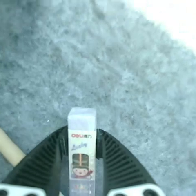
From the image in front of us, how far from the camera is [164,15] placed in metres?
0.123

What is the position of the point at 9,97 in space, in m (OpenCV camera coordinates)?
(-0.061, -0.001, 0.125)

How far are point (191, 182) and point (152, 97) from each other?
78 mm

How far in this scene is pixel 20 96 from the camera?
0.125 metres

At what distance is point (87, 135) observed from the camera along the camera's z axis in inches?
4.28

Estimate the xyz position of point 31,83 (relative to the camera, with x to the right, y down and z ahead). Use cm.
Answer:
(-4.5, -1.0, 12.4)

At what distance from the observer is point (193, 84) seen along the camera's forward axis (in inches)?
5.28

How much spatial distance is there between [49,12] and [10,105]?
0.067 meters

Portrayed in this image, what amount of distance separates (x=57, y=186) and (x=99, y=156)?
1.38 inches

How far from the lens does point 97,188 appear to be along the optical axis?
137 mm

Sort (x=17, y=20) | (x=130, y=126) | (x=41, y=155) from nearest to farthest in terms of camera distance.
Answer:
(x=41, y=155) → (x=17, y=20) → (x=130, y=126)

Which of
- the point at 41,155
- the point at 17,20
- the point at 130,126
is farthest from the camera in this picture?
the point at 130,126

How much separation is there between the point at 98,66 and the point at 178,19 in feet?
0.201

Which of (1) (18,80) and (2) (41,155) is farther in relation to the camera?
(1) (18,80)

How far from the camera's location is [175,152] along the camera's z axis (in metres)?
0.143

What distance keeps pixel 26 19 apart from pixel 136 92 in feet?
0.286

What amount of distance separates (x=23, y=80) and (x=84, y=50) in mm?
46

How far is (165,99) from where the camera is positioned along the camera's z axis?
135mm

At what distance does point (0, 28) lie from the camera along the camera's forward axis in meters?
0.115

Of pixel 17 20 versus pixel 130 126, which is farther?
pixel 130 126

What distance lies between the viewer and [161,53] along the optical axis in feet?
0.419

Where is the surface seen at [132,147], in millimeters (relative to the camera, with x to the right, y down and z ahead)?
(26, 37, 140)
